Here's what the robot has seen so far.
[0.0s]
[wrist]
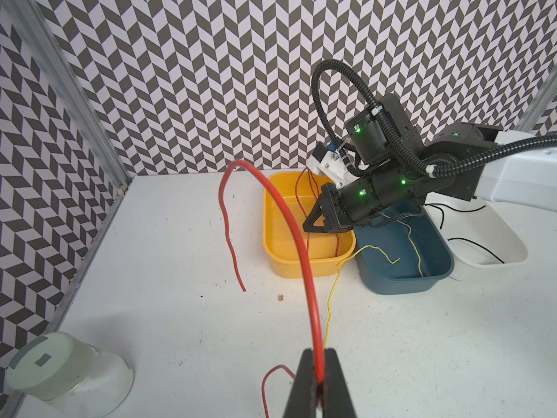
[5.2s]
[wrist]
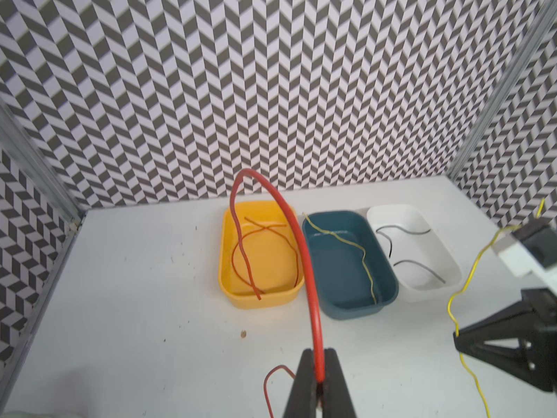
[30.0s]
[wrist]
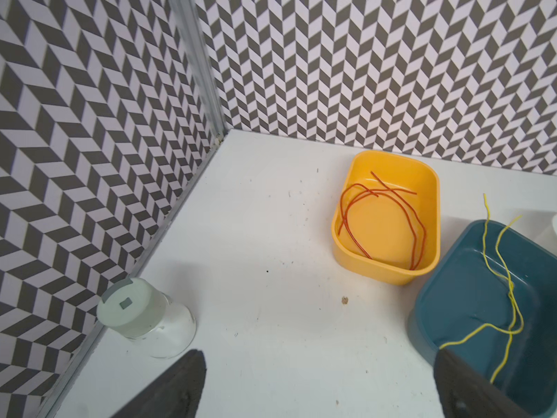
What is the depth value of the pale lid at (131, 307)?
26 centimetres
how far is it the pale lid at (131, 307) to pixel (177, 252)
17 centimetres
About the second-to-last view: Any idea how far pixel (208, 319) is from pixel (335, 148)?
54 centimetres
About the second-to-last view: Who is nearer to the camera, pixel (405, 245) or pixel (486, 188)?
Pixel (405, 245)
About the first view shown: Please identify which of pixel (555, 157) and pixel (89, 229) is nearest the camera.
Pixel (555, 157)
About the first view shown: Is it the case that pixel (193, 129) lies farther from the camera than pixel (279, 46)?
Yes
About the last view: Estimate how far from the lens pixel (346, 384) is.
28 centimetres
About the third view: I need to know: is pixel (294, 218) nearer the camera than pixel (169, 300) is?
No
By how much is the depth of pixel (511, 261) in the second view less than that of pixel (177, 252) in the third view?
25 centimetres
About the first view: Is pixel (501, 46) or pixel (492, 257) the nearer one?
Pixel (492, 257)
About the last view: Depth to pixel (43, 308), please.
35 centimetres
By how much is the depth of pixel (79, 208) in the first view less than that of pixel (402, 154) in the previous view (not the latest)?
19 centimetres
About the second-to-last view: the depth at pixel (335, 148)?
70 centimetres
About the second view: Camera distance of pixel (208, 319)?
46 centimetres
